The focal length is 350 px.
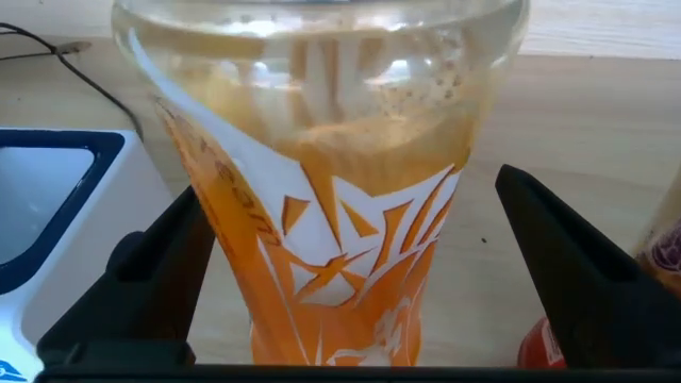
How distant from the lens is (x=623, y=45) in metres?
0.39

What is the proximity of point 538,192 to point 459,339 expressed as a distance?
99mm

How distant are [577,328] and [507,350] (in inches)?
3.86

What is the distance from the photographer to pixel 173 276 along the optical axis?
0.267 ft

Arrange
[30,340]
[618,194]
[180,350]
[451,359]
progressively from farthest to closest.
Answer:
[618,194], [451,359], [30,340], [180,350]

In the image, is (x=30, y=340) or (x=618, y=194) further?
(x=618, y=194)

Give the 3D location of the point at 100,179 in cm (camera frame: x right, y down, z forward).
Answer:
(-11.2, -0.7, 16.2)

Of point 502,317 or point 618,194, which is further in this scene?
point 618,194

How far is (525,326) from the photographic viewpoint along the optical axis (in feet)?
0.57

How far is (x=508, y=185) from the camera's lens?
4.55 inches

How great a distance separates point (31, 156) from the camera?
17.2 cm

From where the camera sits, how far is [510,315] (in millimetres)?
179

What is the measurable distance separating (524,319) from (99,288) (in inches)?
7.23

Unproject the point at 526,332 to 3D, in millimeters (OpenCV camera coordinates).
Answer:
(92, 69, 173)

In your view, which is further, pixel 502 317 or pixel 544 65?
pixel 544 65

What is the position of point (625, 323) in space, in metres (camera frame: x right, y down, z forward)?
(0.056, 0.026, 0.068)

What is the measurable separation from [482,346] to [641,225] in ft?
0.48

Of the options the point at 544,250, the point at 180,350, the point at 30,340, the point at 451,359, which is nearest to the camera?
the point at 180,350

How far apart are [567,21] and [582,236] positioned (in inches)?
15.58

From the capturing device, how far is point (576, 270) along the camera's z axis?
0.08m

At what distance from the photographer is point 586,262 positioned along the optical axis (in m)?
0.08

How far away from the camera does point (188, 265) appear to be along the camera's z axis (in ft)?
0.30

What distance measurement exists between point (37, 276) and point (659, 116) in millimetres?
449
